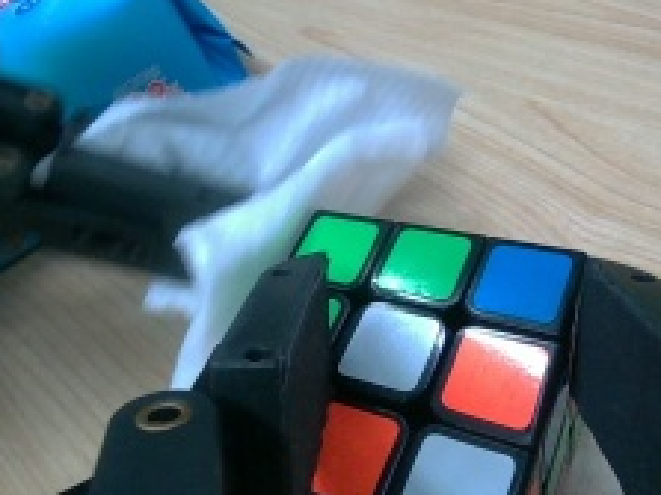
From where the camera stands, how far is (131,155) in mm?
135

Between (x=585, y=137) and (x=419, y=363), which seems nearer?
(x=419, y=363)

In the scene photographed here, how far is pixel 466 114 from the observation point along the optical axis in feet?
0.74

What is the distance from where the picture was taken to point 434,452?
8.2 centimetres

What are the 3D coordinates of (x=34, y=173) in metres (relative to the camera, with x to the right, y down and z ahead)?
(-0.055, -0.014, 0.126)

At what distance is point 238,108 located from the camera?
0.474ft

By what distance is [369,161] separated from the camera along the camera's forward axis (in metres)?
0.14

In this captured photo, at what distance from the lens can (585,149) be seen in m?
0.20

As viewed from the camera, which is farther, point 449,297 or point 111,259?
point 111,259

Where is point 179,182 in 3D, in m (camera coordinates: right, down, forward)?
(-0.030, -0.013, 0.135)

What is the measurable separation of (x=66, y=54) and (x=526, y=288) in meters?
0.17

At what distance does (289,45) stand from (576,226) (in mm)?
161

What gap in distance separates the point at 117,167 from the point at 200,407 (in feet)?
0.25

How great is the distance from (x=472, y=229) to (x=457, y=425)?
0.376 feet

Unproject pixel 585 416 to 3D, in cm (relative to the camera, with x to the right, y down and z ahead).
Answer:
(3.7, 2.5, 9.0)

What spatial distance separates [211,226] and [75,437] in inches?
3.93

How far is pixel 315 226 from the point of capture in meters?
0.12

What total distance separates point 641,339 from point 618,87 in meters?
0.17

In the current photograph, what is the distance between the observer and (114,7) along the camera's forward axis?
0.21 metres

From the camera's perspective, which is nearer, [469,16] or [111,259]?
[111,259]

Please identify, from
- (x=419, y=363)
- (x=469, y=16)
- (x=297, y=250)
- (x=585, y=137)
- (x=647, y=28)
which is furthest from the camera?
(x=469, y=16)

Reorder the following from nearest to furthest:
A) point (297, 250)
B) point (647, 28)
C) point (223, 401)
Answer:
point (223, 401), point (297, 250), point (647, 28)

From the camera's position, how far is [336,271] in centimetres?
10.4
